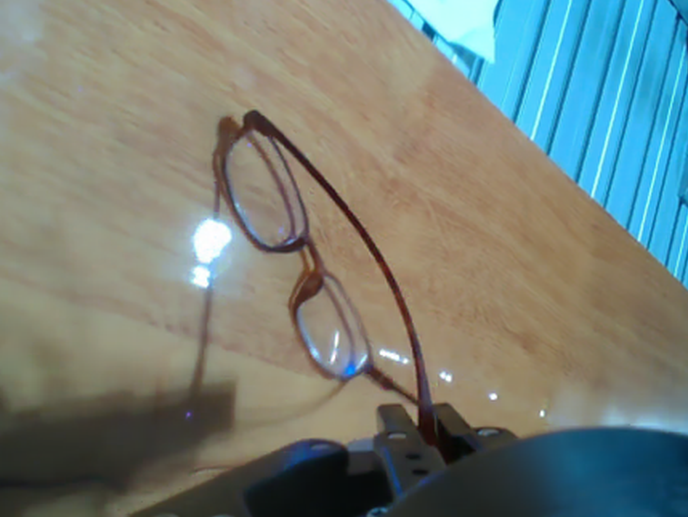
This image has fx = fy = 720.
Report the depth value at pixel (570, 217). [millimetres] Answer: 471 mm.
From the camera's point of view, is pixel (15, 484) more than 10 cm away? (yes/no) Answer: Yes.
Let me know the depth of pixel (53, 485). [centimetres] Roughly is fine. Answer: 22 cm.
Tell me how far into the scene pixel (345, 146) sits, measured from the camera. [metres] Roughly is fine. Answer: 0.31 m.
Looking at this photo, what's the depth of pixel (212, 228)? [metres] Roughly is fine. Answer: 0.26 m.
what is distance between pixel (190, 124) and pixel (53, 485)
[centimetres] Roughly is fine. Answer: 13 cm.
